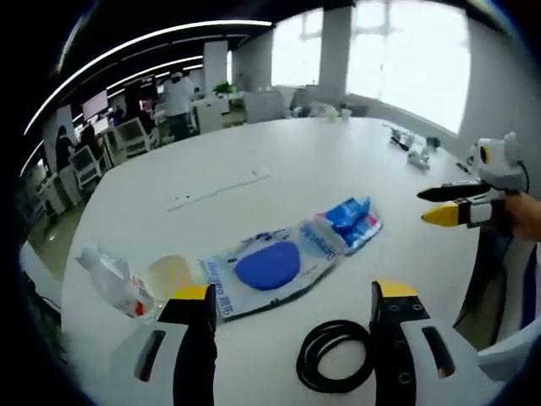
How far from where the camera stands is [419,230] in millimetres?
351

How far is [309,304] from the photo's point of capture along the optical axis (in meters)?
0.236

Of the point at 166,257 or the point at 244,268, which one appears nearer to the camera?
the point at 166,257

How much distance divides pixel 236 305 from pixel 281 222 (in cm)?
19.1

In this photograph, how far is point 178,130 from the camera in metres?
2.106

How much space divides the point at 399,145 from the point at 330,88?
1.679 m

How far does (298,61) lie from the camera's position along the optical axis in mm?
2611

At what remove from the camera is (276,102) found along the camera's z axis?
6.142 ft

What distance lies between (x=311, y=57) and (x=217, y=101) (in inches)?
72.18

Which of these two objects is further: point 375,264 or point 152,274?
point 375,264

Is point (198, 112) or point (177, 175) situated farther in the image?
point (198, 112)

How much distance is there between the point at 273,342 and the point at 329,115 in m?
1.248

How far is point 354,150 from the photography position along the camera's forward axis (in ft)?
2.256

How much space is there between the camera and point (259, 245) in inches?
12.17

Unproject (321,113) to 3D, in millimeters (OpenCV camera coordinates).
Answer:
(358, -1012, 1693)

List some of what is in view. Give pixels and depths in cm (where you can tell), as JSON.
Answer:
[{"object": "table", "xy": [279, 170], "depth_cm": 52.4}, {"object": "black cable coil", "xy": [334, 367]}, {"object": "clear packet", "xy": [267, 270]}, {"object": "bottle", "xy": [114, 279]}]

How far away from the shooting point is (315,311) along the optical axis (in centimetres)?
22.7

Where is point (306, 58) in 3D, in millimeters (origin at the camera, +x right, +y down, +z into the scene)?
(341, -2781, 2446)
